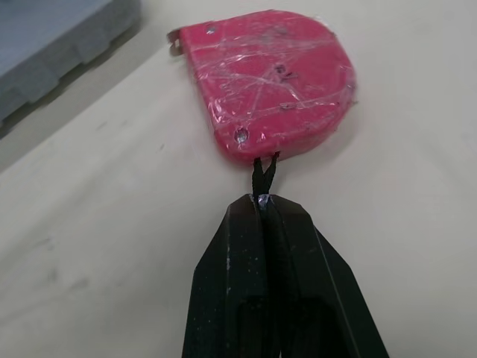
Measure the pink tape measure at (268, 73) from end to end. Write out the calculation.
Physical size ≈ 5.9 cm
Opposite edges: (240, 16), (308, 150)
Apparent size = √((308 - 240)² + (150 - 16)²) = 150 px
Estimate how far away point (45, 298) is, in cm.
9.1
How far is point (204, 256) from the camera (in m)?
0.07
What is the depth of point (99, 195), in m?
0.10
